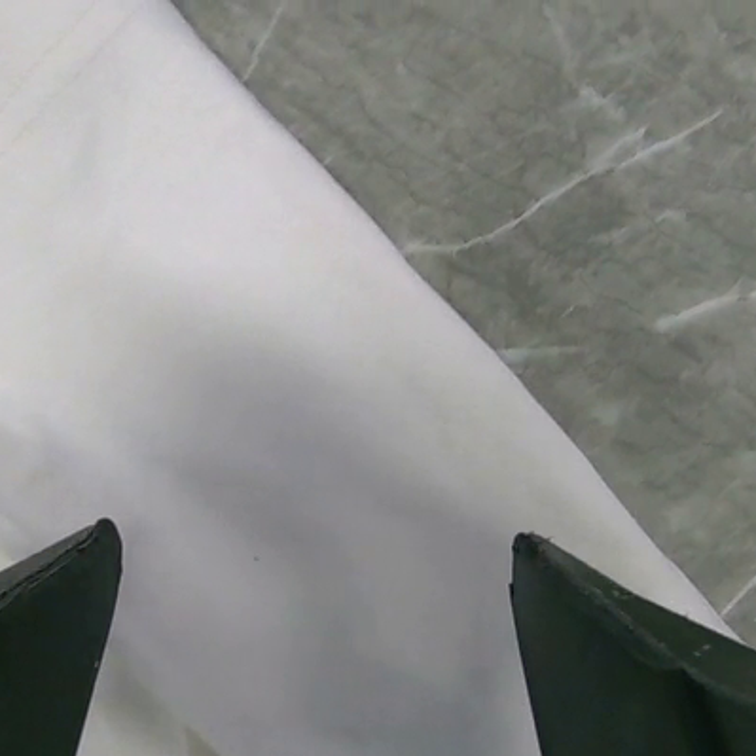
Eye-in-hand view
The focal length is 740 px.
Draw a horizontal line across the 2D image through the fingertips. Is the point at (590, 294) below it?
No.
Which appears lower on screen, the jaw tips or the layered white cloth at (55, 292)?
The jaw tips.
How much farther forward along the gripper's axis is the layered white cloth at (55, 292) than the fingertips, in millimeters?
~56 mm.
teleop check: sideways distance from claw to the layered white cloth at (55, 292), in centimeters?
6.1 cm left.
